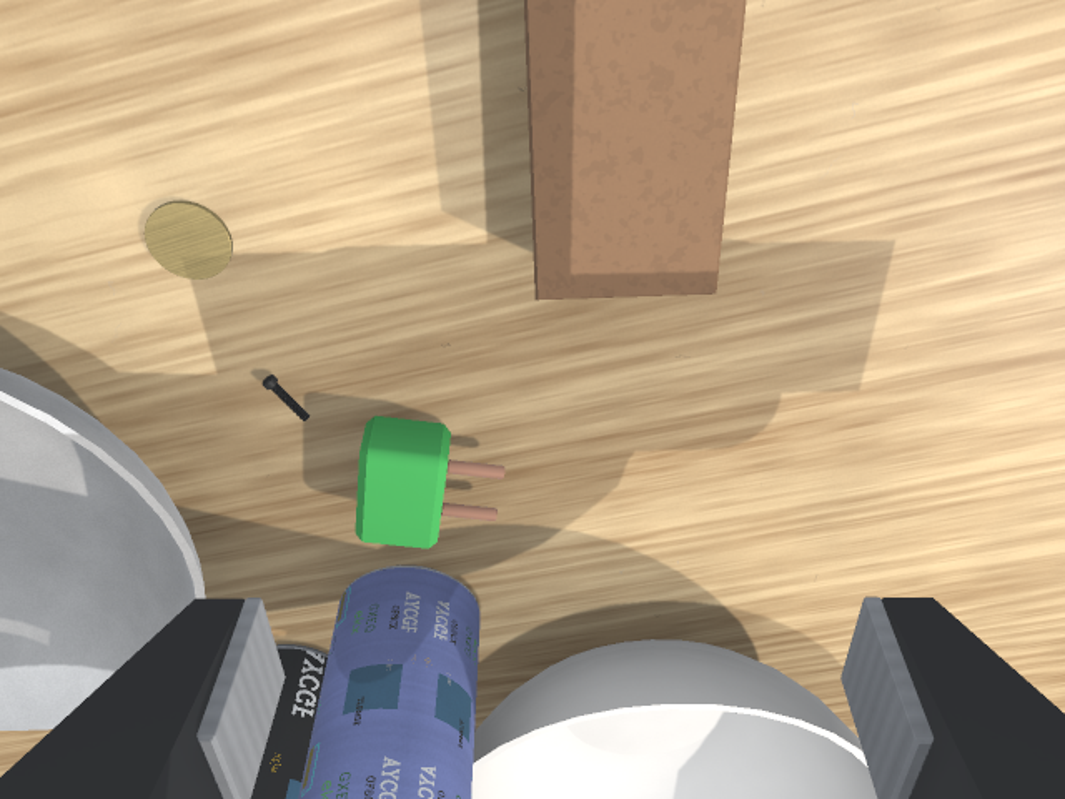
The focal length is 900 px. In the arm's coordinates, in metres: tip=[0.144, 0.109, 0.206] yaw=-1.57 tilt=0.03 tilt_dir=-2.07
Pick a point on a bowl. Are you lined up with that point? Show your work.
Bowl: pixel (666, 738)
Spot straight below the gripper: (544, 241)
Gap right in the image ~ 0.049 m
Gap up in the image ~ -0.251 m
Image right, in the arm's axes = (cos(yaw), sin(yaw)) = (cos(-1.57), sin(-1.57)) = (0.001, -1.000)
Image up, in the arm's axes = (-sin(yaw), cos(yaw)) = (1.000, 0.001)
Move = gap right * image right + gap up * image up = 0.049 * (0.001, -1.000) + (-0.251) * (1.000, 0.001) = (-0.251, -0.049) m
Goal = tip + move = (0.144, 0.109) + (-0.251, -0.049) = (-0.107, 0.060) m
Length of the move = sqrt((-0.251)**2 + (-0.049)**2) = 0.256 m
Lined up (within 0.02 m)? 0.256 >= 0.02, so no
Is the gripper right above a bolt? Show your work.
Bolt: pixel (285, 397)
Spot straight below the gripper: (544, 241)
Gap right in the image ~ -0.081 m
Gap up in the image ~ -0.062 m
Image right, in the arm's axes = (cos(yaw), sin(yaw)) = (cos(-1.57), sin(-1.57)) = (0.001, -1.000)
Image up, in the arm's axes = (-sin(yaw), cos(yaw)) = (1.000, 0.001)
Move = gap right * image right + gap up * image up = -0.081 * (0.001, -1.000) + (-0.062) * (1.000, 0.001) = (-0.062, 0.081) m
Goal = tip + move = (0.144, 0.109) + (-0.062, 0.081) = (0.082, 0.190) m
Length of the move = sqrt((-0.062)**2 + 0.081**2) = 0.102 m
Lined up (within 0.02 m)? 0.102 >= 0.02, so no
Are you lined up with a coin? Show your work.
Coin: pixel (188, 240)
Spot straight below the gripper: (544, 241)
Gap right in the image ~ -0.098 m
Gap up in the image ~ -0.009 m
Image right, in the arm's axes = (cos(yaw), sin(yaw)) = (cos(-1.57), sin(-1.57)) = (0.001, -1.000)
Image up, in the arm's axes = (-sin(yaw), cos(yaw)) = (1.000, 0.001)
Move = gap right * image right + gap up * image up = -0.098 * (0.001, -1.000) + (-0.009) * (1.000, 0.001) = (-0.009, 0.098) m
Goal = tip + move = (0.144, 0.109) + (-0.009, 0.098) = (0.135, 0.207) m
Length of the move = sqrt((-0.009)**2 + 0.098**2) = 0.098 m
Lined up (within 0.02 m)? 0.098 >= 0.02, so no
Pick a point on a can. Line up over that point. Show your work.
Can: pixel (398, 691)
Spot straight below the gripper: (544, 241)
Gap right in the image ~ -0.049 m
Gap up in the image ~ -0.139 m
Image right, in the arm's axes = (cos(yaw), sin(yaw)) = (cos(-1.57), sin(-1.57)) = (0.001, -1.000)
Image up, in the arm's axes = (-sin(yaw), cos(yaw)) = (1.000, 0.001)
Move = gap right * image right + gap up * image up = -0.049 * (0.001, -1.000) + (-0.139) * (1.000, 0.001) = (-0.139, 0.049) m
Goal = tip + move = (0.144, 0.109) + (-0.139, 0.049) = (0.005, 0.158) m
Length of the move = sqrt((-0.139)**2 + 0.049**2) = 0.147 m
Lined up to begin with (within 0.02 m)? 0.147 >= 0.02, so no
